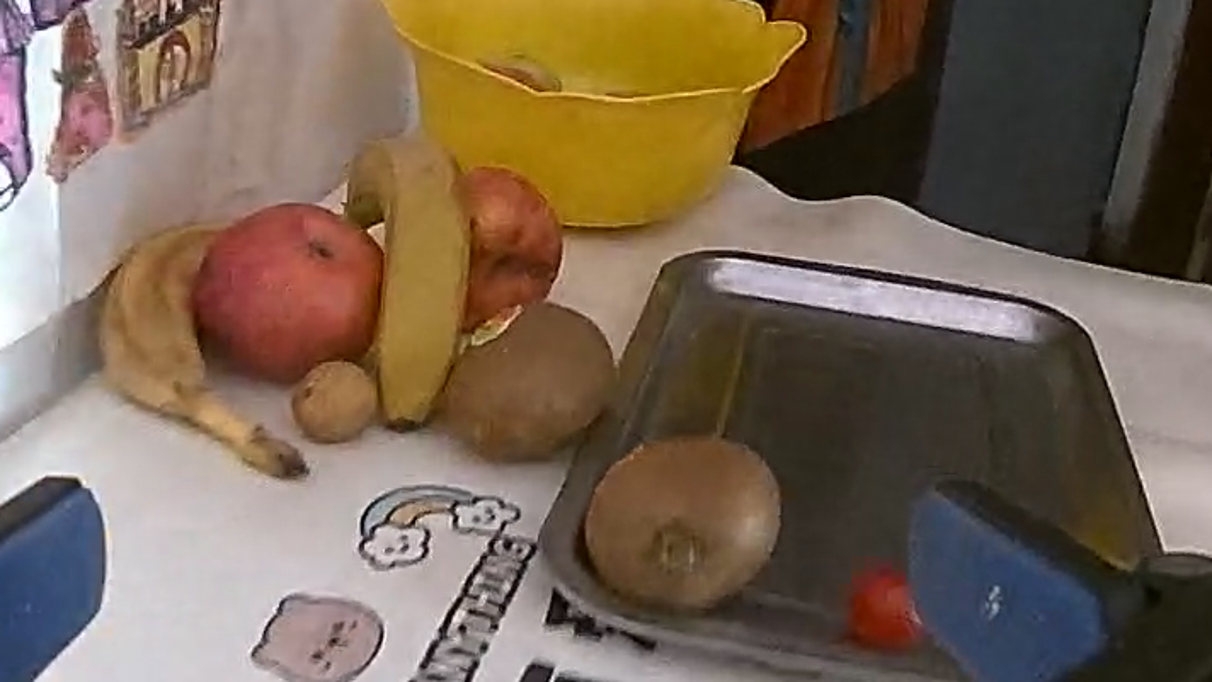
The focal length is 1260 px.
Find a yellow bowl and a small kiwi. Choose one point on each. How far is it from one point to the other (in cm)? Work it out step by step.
Yellow bowl: at (663, 60), depth ≈ 73.3 cm
Small kiwi: at (681, 529), depth ≈ 33.2 cm
Offset across the image ≈ 17.2 cm
Depth offset = 73.3 − 33.2 = 40.1 cm
Distance = √(offset across the image² + depth offset²) = √(17.2² + 40.1²) = 43.6 cm
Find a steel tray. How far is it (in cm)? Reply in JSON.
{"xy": [870, 390], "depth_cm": 50.6}
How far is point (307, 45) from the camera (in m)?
0.62
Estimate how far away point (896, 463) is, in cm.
45.0
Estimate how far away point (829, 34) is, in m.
1.23
